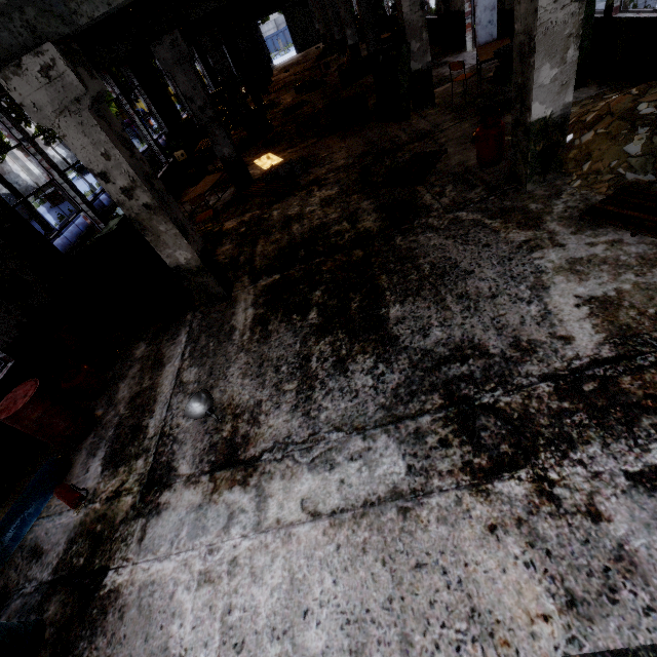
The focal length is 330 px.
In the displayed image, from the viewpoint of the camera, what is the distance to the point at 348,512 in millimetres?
3041

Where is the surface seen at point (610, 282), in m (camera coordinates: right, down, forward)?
(3.17, -0.51, 3.70)

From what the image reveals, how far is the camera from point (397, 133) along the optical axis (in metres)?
9.16

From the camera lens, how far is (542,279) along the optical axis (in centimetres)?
405

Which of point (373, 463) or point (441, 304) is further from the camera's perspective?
point (441, 304)

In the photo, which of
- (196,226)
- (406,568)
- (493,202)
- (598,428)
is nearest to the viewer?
(406,568)

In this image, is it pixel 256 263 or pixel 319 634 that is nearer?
pixel 319 634

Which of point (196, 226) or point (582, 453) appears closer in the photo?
point (582, 453)

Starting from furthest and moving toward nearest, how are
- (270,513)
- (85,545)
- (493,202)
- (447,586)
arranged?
1. (493,202)
2. (85,545)
3. (270,513)
4. (447,586)

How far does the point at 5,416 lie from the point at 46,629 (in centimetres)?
257

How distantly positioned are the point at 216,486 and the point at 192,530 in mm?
456

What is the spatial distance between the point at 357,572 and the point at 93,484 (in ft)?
12.3

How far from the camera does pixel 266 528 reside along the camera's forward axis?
3205 millimetres

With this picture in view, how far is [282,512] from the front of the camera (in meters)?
3.25

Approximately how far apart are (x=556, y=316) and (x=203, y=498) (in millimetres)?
4418

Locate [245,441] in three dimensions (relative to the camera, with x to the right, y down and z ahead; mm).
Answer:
(-999, 1372, 3973)

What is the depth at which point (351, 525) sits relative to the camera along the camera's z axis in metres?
2.96

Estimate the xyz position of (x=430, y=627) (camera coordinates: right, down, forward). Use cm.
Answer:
(73, 213, 234)

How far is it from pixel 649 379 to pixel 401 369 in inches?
86.9

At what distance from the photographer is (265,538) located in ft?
10.3

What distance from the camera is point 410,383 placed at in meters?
3.73

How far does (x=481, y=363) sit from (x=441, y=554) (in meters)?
1.88

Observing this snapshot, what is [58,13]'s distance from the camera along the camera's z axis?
3.55 metres
